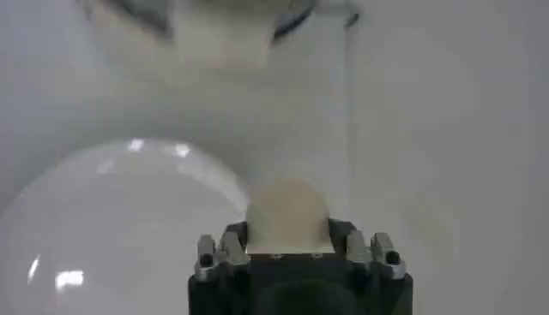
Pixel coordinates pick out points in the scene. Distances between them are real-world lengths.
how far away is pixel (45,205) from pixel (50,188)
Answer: About 19 mm.
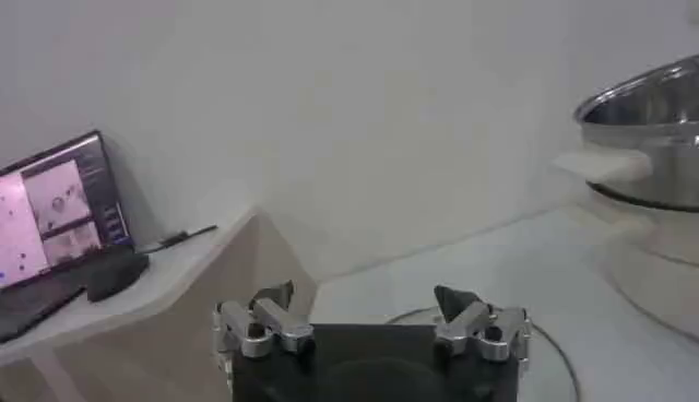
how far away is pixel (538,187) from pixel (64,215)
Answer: About 923 mm.
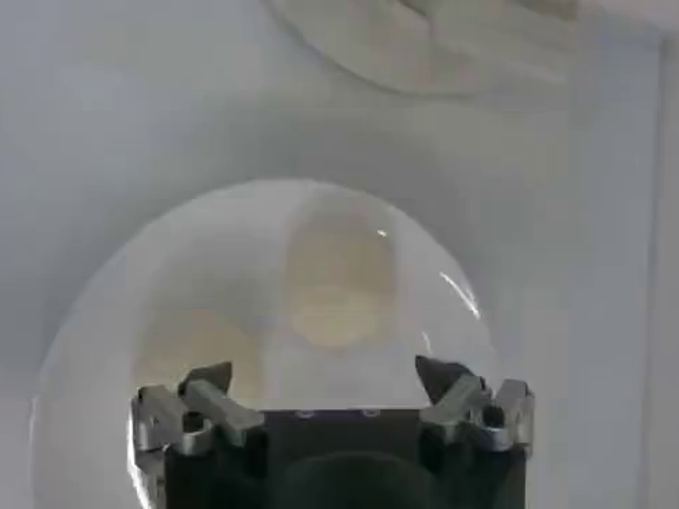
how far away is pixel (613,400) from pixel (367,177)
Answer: About 301 mm.
